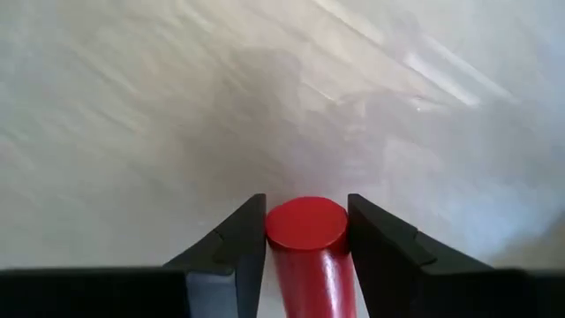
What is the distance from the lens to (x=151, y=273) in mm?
35

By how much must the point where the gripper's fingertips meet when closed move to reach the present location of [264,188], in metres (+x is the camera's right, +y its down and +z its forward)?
(-0.018, -0.005, 0.024)

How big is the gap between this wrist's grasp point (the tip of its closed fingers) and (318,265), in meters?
0.025

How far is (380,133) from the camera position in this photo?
12.9cm

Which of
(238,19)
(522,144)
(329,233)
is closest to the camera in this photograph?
(329,233)

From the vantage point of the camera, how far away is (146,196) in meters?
0.131

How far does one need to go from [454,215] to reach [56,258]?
195mm

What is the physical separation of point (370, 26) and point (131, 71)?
0.324ft

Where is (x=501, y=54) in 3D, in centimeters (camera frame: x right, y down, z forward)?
(9.4, -4.5, 12.2)

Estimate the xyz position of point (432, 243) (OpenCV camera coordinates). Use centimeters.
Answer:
(3.5, 2.0, 6.7)

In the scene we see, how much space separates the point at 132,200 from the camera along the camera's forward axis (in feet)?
0.430

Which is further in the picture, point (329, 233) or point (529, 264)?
point (529, 264)

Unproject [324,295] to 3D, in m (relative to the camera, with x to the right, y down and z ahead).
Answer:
(0.014, 0.045, 0.094)

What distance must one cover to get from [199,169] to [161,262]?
2.07 inches

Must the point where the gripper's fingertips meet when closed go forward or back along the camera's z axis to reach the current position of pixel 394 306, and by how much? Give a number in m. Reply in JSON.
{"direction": "back", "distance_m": 0.038}

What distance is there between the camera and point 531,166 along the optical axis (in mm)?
136

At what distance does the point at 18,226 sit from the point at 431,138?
19.3 cm

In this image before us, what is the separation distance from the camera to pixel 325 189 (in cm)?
13.4

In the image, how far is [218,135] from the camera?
125mm

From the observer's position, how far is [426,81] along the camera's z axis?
0.405ft

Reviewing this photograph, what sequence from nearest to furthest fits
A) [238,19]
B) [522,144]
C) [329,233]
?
[329,233] → [238,19] → [522,144]

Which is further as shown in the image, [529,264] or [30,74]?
[529,264]

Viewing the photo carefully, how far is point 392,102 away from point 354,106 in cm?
1.7

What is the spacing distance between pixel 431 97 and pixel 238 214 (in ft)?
0.323

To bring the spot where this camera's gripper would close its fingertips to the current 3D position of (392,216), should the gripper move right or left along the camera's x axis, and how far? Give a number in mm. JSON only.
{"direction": "right", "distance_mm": 21}

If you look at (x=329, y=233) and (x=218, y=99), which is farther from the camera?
(x=218, y=99)

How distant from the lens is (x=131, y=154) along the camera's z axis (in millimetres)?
125
